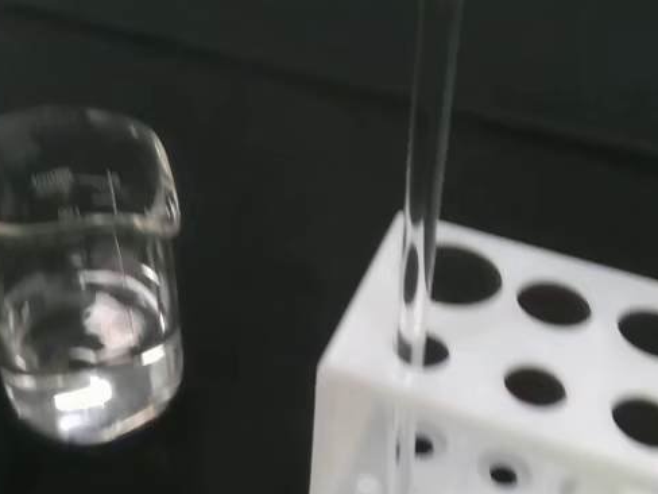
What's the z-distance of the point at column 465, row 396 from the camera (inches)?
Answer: Roughly 8.2 inches from the viewpoint.
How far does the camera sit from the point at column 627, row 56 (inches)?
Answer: Its depth is about 21.9 inches.
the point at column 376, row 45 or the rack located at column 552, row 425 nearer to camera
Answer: the rack located at column 552, row 425
